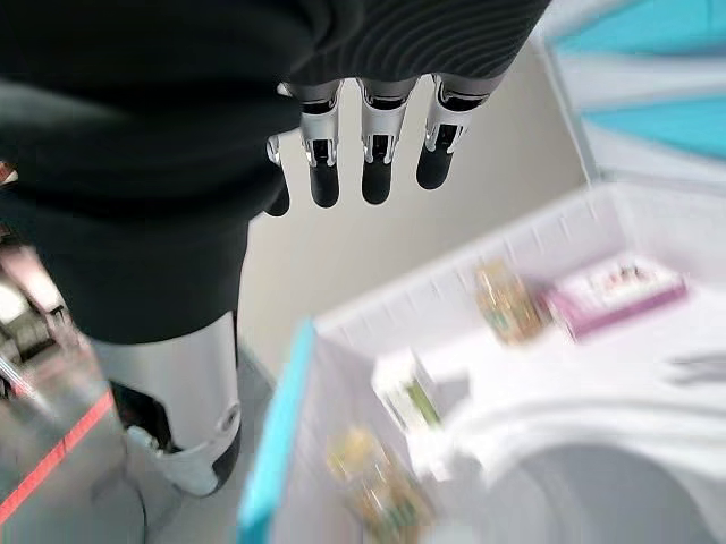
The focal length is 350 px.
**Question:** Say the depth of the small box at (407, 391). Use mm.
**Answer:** roughly 332 millimetres

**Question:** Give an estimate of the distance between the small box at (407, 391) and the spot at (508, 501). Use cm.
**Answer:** roughly 11.6 centimetres

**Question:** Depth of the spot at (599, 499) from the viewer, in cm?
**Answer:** roughly 21.8 centimetres

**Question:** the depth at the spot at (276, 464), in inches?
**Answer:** roughly 8.8 inches

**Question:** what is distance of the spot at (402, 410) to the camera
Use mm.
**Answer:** roughly 334 millimetres

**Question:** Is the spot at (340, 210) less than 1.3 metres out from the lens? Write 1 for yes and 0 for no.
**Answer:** 1

